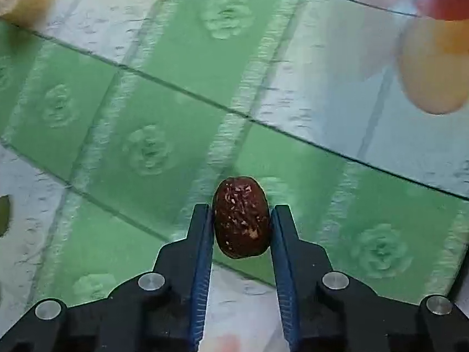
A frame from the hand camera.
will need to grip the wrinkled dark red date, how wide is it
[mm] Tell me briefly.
The real width of the wrinkled dark red date is roughly 19 mm.
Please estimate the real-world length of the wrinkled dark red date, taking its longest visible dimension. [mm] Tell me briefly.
Judging from the image, the wrinkled dark red date is about 29 mm long.
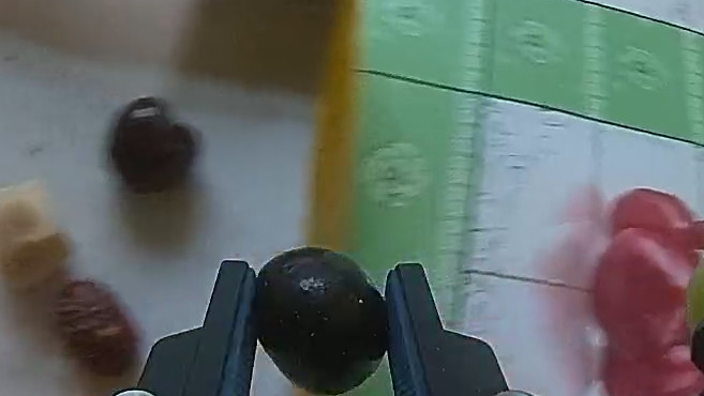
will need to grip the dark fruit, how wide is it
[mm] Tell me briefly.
The real width of the dark fruit is roughly 24 mm.
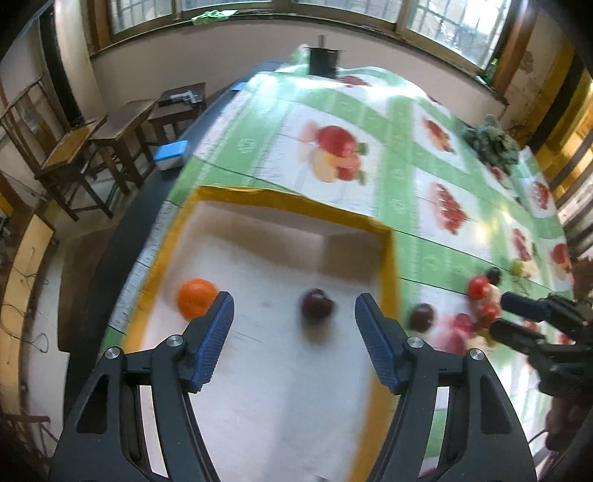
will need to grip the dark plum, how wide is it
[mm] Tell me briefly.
The real width of the dark plum is roughly 26 mm.
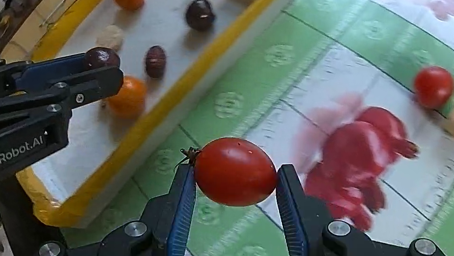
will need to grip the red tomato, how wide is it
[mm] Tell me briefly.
The real width of the red tomato is roughly 31 mm.
